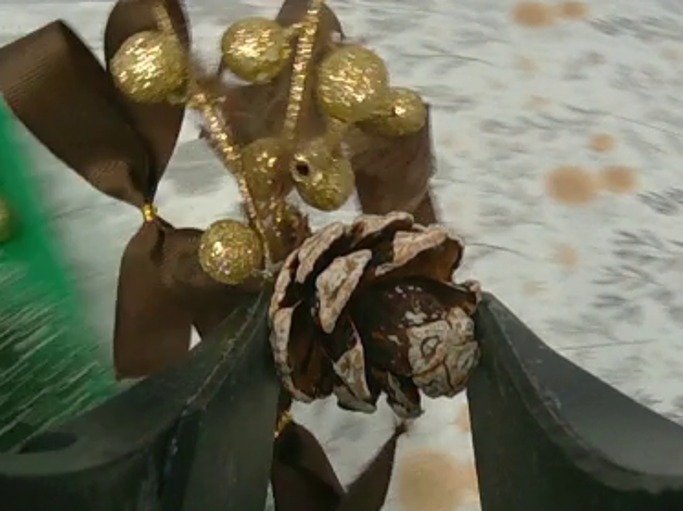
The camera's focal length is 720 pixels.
Q: In the wrist camera image, does the small pinecone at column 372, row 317 need to be moved right or left to be at the gold ball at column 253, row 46?
a) right
b) left
A: b)
Q: Taking the small pinecone as the starting point, is the gold ball up or down in the frame?
a) down
b) up
A: b)
Q: Hey, can you tell me if the gold ball is narrower than 30 mm?
a) Yes
b) No
A: a)
